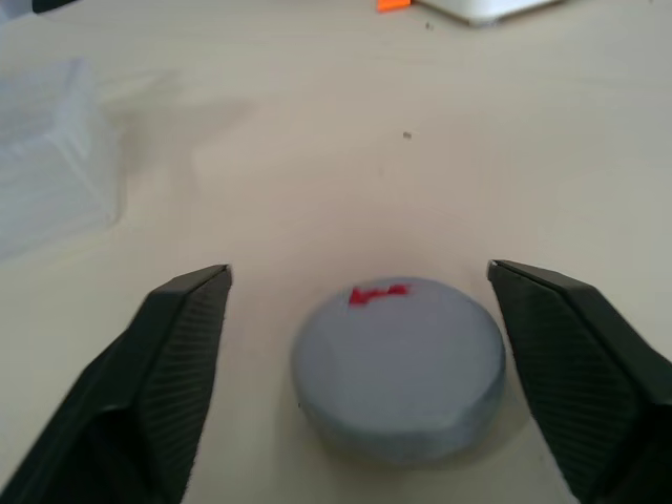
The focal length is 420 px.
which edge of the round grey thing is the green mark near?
the mark is red, not green, and it's near the far edge
Find the distance between the spot seen at <399, 362> and point <294, 353>. A rough figure will do.
23mm
Estimate how far from the lens point <415, 456> is. A rough figure will do.
74mm
Estimate depth: the spot seen at <399, 362>. A rough figure will do.
83mm
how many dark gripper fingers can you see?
two
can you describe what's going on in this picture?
a round grey object with a small red mark on top sits on a pale surface between two black gripper fingers. there's a clear, boxy plastic item on the left, and bits of a whitish object and something orange show at the top edge.
What distance is there between point <555, 330> and point <414, 400>? A rough figure will do.
28mm
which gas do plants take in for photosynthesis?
carbon dioxide
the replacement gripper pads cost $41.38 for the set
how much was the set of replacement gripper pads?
the set of replacement gripper pads cost $41.38.
